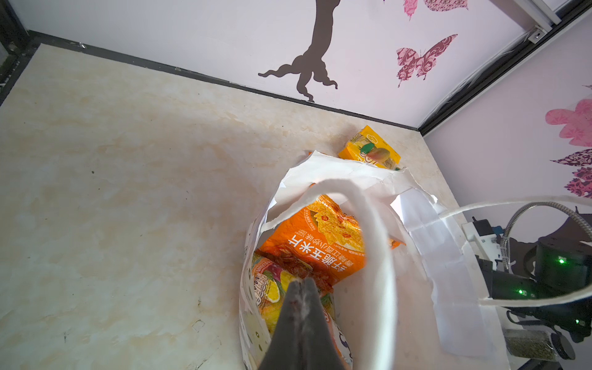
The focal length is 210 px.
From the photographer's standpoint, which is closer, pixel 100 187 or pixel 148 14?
pixel 100 187

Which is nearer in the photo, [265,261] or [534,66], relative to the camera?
[265,261]

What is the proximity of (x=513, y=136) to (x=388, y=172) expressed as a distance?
29.13 inches

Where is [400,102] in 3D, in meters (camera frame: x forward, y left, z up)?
(0.780, -0.381, 0.259)

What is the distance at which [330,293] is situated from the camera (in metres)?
0.32

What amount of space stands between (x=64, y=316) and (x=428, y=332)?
0.41m

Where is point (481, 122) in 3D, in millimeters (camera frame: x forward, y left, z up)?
(729, -643, 177)

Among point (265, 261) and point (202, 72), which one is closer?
point (265, 261)

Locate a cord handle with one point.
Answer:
(377, 240)

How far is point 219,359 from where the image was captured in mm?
285

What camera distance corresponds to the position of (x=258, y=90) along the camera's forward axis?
602 millimetres

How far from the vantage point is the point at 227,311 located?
313 millimetres

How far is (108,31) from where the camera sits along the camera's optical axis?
0.42 metres

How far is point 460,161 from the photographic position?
78.1cm

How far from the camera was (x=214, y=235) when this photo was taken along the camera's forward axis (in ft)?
1.17

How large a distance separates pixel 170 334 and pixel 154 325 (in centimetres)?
2.4

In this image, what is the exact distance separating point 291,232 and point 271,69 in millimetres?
462

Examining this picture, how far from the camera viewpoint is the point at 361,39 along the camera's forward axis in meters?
0.56
